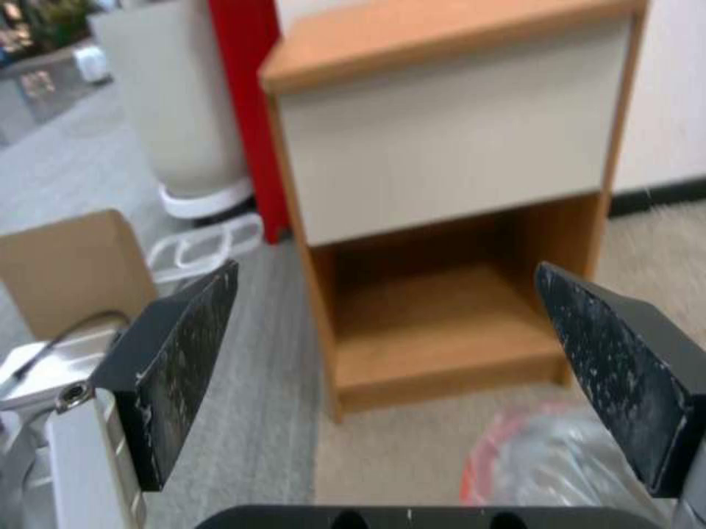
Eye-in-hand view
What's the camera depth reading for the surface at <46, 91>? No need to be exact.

Approx. 352 centimetres.

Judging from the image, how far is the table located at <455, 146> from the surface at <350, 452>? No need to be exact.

Approx. 38 centimetres.

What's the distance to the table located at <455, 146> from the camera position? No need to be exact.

Approx. 40 centimetres.

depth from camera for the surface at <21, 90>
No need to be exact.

Approx. 373 centimetres.

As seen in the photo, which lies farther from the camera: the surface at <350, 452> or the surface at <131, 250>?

The surface at <131, 250>.

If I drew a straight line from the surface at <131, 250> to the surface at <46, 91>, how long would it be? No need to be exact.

Approx. 387 centimetres.

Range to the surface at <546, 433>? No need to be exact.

Approx. 24 centimetres.

